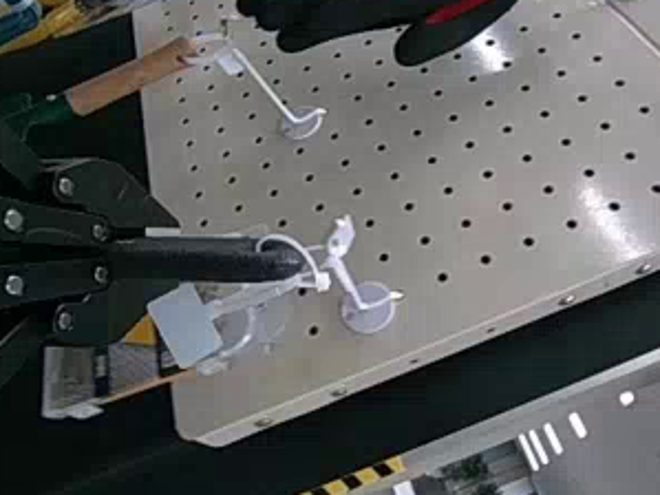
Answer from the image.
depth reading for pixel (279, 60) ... 43.8cm
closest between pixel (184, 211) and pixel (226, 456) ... pixel (226, 456)
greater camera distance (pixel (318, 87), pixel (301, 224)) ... pixel (318, 87)
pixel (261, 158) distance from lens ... 38.7cm
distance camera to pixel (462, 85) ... 36.3cm
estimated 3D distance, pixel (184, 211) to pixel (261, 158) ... 7.3cm
